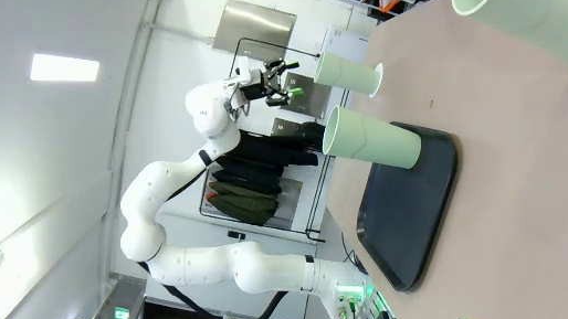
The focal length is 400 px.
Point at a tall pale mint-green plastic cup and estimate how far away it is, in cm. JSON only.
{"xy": [358, 136], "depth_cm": 63.5}
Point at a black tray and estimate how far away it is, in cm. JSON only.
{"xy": [402, 208], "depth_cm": 70.4}
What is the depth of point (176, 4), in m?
3.781
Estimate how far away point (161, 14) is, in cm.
377.9
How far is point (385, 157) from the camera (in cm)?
67.3
